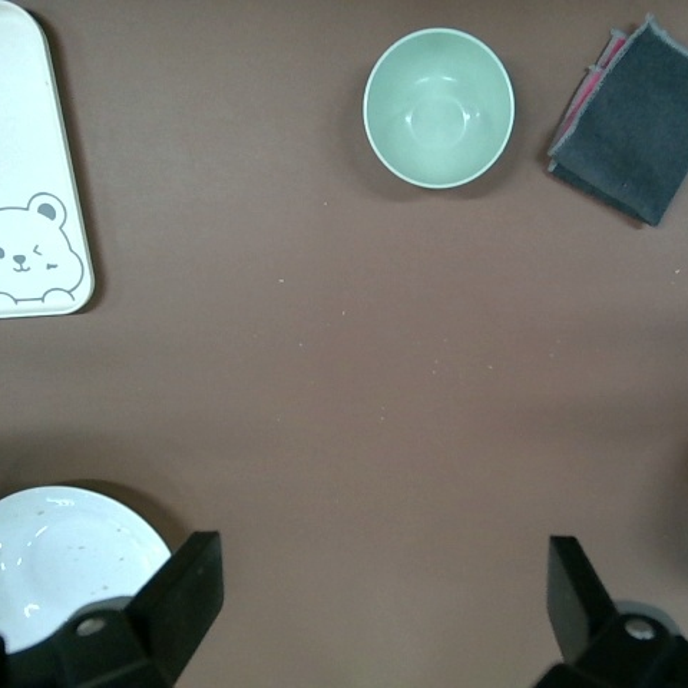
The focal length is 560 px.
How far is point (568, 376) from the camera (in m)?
0.543
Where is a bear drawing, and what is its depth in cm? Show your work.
Position in the image: (19, 257)
Edges: (21, 207), (25, 300)
Span in pixels = √((25 - 21)² + (300 - 207)²) = 93 px
Actual span ≈ 8.7 cm
Distance = focal length × actual span / span in pixels = 560 × 8.7 / 93 = 52.4 cm
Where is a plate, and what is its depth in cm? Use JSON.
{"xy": [52, 551], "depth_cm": 58.0}
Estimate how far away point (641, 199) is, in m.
0.487
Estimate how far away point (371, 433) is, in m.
0.558
